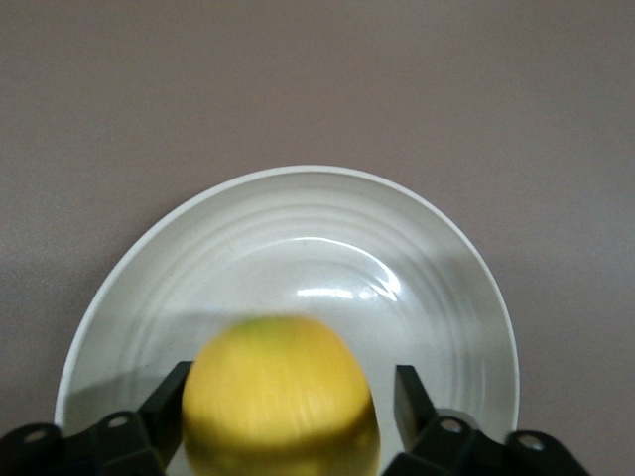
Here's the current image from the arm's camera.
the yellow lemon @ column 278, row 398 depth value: 11.9 centimetres.
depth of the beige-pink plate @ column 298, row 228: 17.6 centimetres.
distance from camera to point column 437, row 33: 22.2 centimetres.
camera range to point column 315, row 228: 17.8 centimetres.
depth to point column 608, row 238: 25.2 centimetres.
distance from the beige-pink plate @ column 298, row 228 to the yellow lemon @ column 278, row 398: 7.9 centimetres.
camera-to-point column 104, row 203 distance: 16.2 centimetres.
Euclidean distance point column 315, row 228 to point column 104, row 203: 9.1 centimetres.
